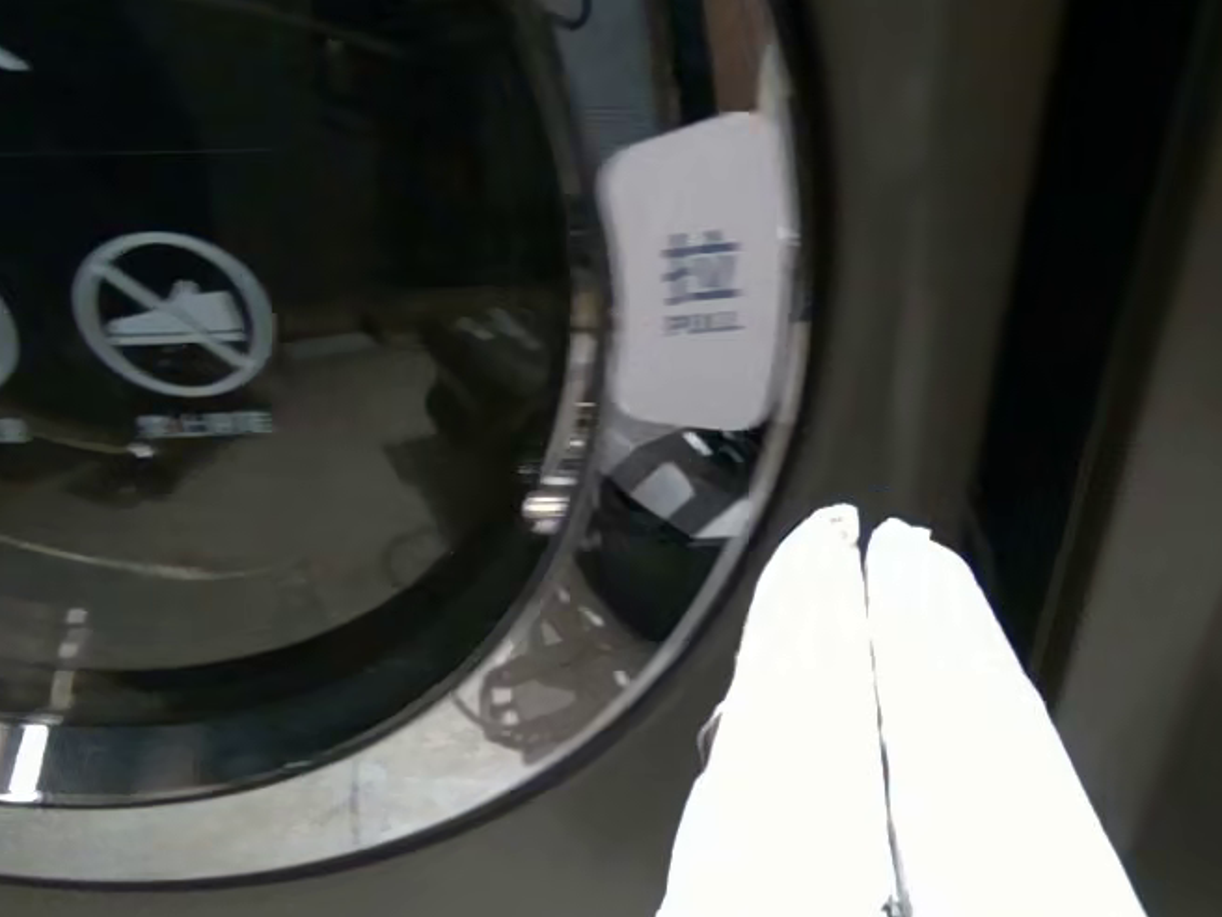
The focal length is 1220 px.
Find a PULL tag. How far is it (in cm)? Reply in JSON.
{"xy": [695, 185], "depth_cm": 33.8}
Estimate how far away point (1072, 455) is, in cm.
46.1
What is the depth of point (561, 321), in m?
0.37
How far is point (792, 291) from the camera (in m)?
0.36
